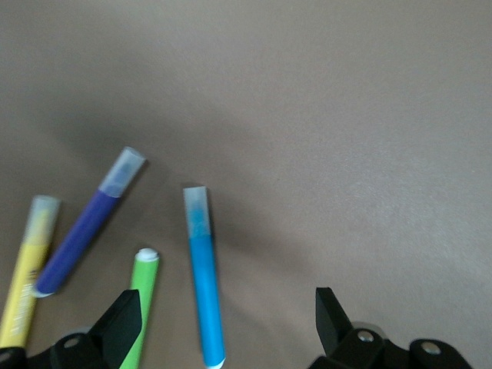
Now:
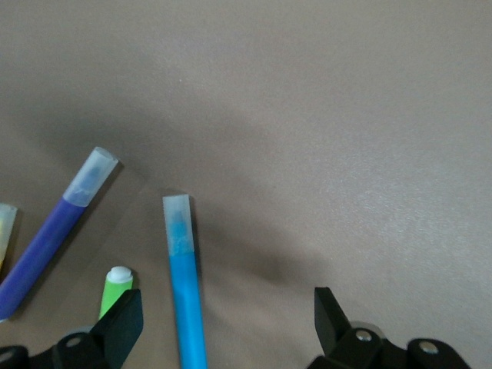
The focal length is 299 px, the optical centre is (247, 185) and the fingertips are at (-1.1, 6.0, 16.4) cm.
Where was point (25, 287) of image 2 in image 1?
[67, 266]
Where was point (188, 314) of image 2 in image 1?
[206, 290]
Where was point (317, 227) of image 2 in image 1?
[315, 213]
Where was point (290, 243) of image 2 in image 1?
[292, 227]
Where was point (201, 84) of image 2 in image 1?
[215, 92]
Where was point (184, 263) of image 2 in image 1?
[202, 244]
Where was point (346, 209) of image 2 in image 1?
[339, 198]
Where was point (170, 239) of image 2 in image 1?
[190, 224]
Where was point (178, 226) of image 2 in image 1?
[197, 213]
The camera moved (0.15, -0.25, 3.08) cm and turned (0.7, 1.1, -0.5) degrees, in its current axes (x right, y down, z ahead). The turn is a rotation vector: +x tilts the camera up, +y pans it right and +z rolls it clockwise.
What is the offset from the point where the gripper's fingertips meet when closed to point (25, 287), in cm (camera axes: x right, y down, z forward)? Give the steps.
Match in image 1: (67, 266)
Lens distortion: small
Corrected for the turn = (67, 266) rotated by (-0.7, -1.1, 0.5) degrees = (58, 269)
Shift in x = 58 - 25 = 33 px
Pixels from centre = 58 - 247 = -189 px
Depth = (focal length × move right - pixels from centre × move ahead) / shift = (299 × 0.15 - (-189) × 3.08) / 33 = (44.85 - (-582.12)) / 33 = 626.97 / 33 = 19.0 cm
Right of the camera ≈ -14.3 cm
Down from the camera ≈ 6.5 cm
Offset = (right, down, depth) - fingertips = (-14.3, 6.5, 19.0) - (-1.1, 6.0, 16.4) = (-13.2, 0.5, 2.6) cm
Between the fingers? no
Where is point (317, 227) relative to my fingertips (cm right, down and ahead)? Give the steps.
Match in image 1: (315, 213)
Lens distortion: small
Corrected for the turn = (315, 213) rotated by (-0.7, -1.1, 0.5) degrees = (309, 217)
Shift in y = 217 - 227 = -10 px
Pixels from centre = 217 - 185 = 32 px
Depth = (focal length × move down - pixels from centre × move ahead) / shift = (299 × (-0.25) - 32 × 3.08) / (-10) = (-74.75 - 98.56) / (-10) = -173.31 / (-10) = 17.3 cm
Right of the camera = (x - centre x) × depth / focal length = (317 - 247) × 17.3 / 299 = 4.1 cm
Down from the camera = (y - centre y) × depth / focal length = (227 - 185) × 17.3 / 299 = 2.4 cm
Offset = (right, down, depth) - fingertips = (4.1, 2.4, 17.3) - (-1.1, 6.0, 16.4) = (5.2, -3.6, 0.9) cm
Between the fingers? no
